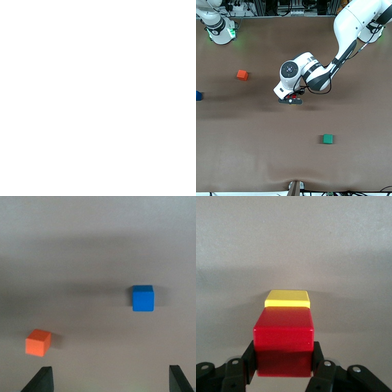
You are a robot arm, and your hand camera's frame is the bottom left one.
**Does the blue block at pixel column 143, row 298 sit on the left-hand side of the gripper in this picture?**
No.

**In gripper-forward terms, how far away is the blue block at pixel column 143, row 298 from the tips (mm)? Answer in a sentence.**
Projected onto the approach axis, the distance from the fingertips to the blue block at pixel column 143, row 298 comes to 296 mm.

